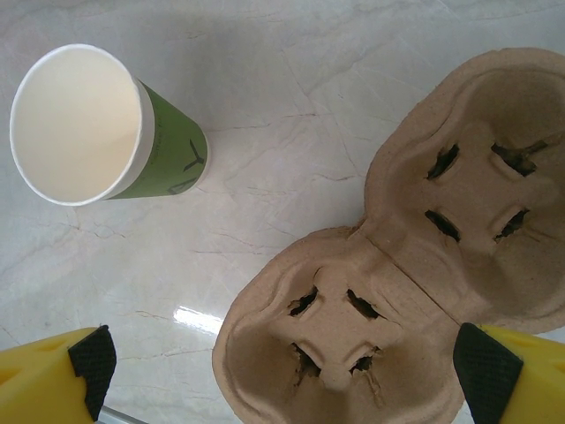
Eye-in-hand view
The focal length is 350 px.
**Question:** Which one is farther, camera-wise: the brown pulp cup carrier located at column 397, row 265 or the takeout coffee cup located at column 97, row 124? Return JSON.
**Answer:** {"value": "takeout coffee cup"}

**Question:** Which one is farther, camera-wise: the point at column 224, row 235 or the point at column 504, row 227? Return JSON.
**Answer:** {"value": "point at column 224, row 235"}

**Question:** Which one is farther, camera-wise: the point at column 397, row 336 or the point at column 162, row 35? Return JSON.
**Answer:** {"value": "point at column 162, row 35"}

**Question:** Not the pixel distance, the real one: how far is the takeout coffee cup located at column 97, row 124 from the brown pulp cup carrier located at column 397, row 265? In inches, please. No need to be exact. Return JSON.
**Answer:** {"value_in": 8}

**Question:** depth from camera for the point at column 226, row 265
In inches, please. No need to be exact. Return JSON.
**Answer:** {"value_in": 11}

**Question:** Give the depth of the point at column 305, row 25 relative to the camera. In inches, please. No need to be exact. Return JSON.
**Answer:** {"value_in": 10}

**Question:** What is the distance between the camera and the point at column 258, row 263? In inches, please. No need to be exact. Return JSON.
**Answer:** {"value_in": 11}

